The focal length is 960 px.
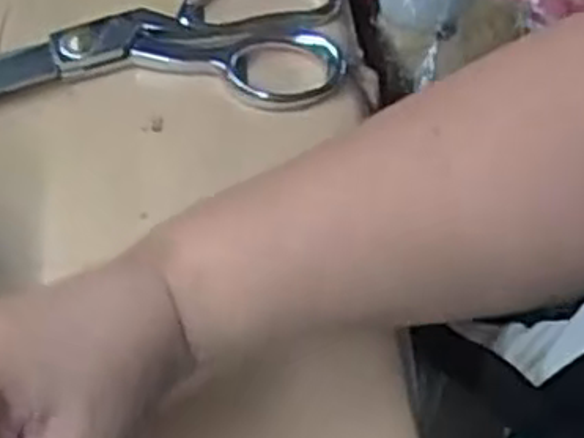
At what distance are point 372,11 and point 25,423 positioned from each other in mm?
314

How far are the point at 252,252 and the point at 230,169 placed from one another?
13.4cm

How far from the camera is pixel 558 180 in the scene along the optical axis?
29.2 cm

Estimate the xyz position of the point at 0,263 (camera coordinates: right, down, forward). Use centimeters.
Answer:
(-11.7, 1.8, 37.7)

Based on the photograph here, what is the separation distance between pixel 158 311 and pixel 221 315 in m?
0.02

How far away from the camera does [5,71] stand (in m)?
0.42

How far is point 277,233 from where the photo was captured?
0.940ft

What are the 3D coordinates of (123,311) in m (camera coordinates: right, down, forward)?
(-0.049, 0.027, 0.274)

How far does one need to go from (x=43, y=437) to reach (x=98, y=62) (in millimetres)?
217

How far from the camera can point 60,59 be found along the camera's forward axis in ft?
1.39

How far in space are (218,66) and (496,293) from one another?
0.18 meters

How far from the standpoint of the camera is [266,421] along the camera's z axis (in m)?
0.34

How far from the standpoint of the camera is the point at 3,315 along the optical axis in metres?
0.26

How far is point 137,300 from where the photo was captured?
0.911 feet

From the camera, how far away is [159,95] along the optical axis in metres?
0.43

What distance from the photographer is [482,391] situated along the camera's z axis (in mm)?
434

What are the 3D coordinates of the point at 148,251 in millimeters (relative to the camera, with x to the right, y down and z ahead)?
(-44, 10, 293)
